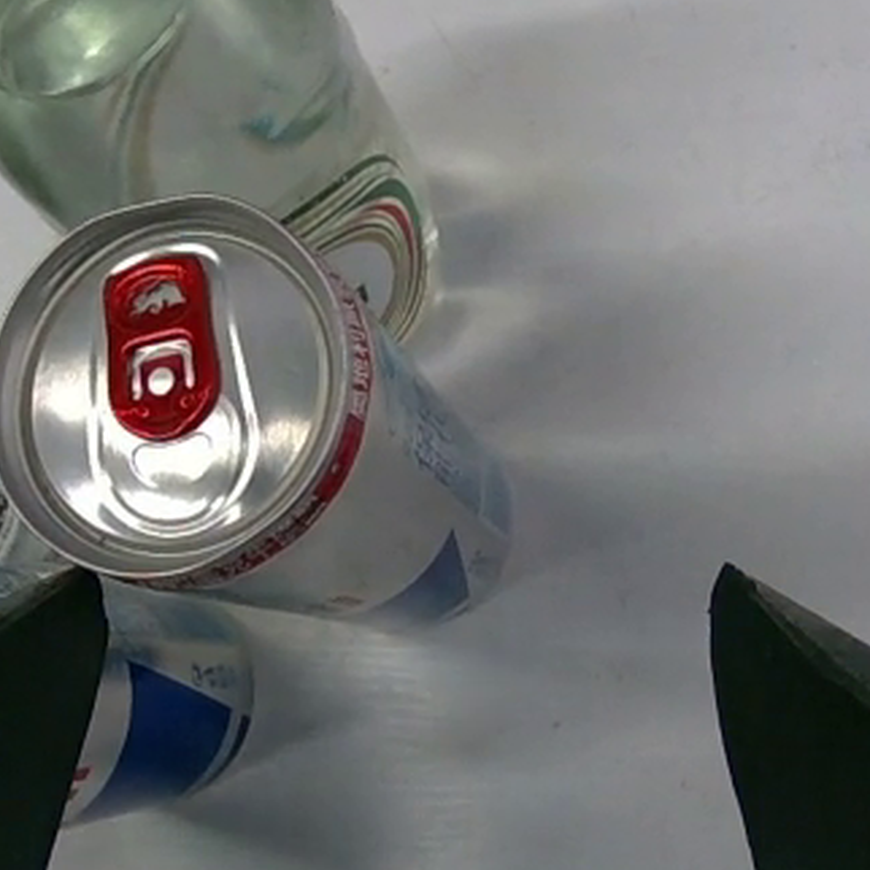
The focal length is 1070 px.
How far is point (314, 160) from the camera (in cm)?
18.4
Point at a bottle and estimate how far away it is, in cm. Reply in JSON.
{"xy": [152, 49], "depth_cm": 15.5}
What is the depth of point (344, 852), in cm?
25.4
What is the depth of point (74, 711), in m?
0.140
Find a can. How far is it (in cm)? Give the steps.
Location: (212, 428)
Edge pixels: (224, 597), (287, 232)
Apparent size = √((287 - 224)² + (597 - 232)²) = 370 px
Actual size ≈ 4.9 cm
Distance = focal length × actual size / apparent size = 1070 × 4.9 / 370 = 14.2 cm
